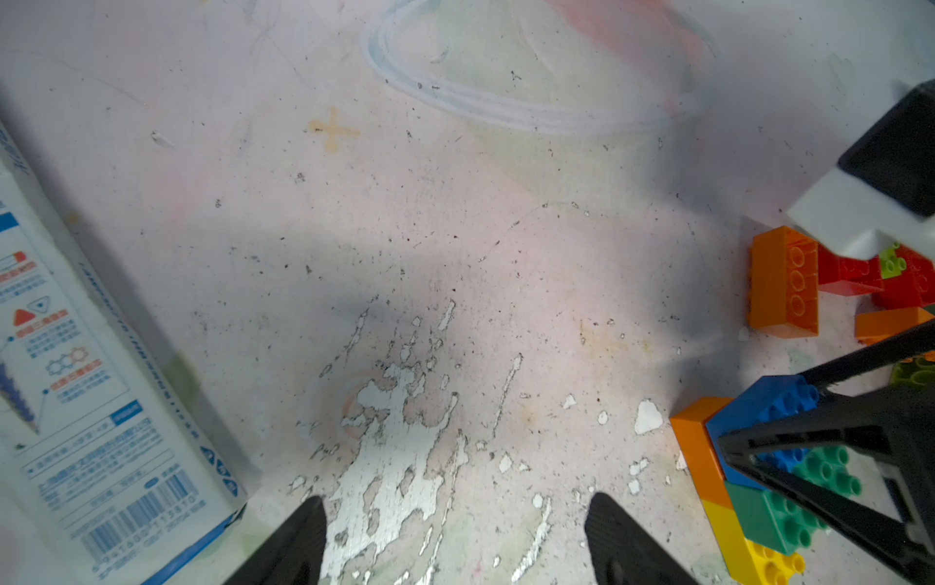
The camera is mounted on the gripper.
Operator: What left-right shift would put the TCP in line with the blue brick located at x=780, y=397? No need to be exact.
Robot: Something like 0.17 m to the right.
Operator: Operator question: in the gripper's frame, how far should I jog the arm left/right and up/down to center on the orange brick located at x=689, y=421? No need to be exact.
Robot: It's 0.13 m to the right and 0.05 m down.
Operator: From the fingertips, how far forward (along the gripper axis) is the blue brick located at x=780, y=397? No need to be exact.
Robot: Close to 0.07 m.
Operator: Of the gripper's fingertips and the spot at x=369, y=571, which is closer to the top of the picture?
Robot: The gripper's fingertips are nearer the top of the picture than the spot at x=369, y=571.
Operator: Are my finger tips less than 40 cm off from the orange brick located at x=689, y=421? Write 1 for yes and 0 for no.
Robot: 1
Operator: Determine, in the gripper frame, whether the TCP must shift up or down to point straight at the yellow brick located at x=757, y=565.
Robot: In the gripper frame, the vertical direction toward the yellow brick located at x=757, y=565 is down.
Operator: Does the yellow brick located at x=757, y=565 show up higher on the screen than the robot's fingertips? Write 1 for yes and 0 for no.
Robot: 0.
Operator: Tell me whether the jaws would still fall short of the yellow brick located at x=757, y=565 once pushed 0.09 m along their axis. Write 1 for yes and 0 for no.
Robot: 0
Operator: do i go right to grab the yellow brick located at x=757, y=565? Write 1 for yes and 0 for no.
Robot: 1
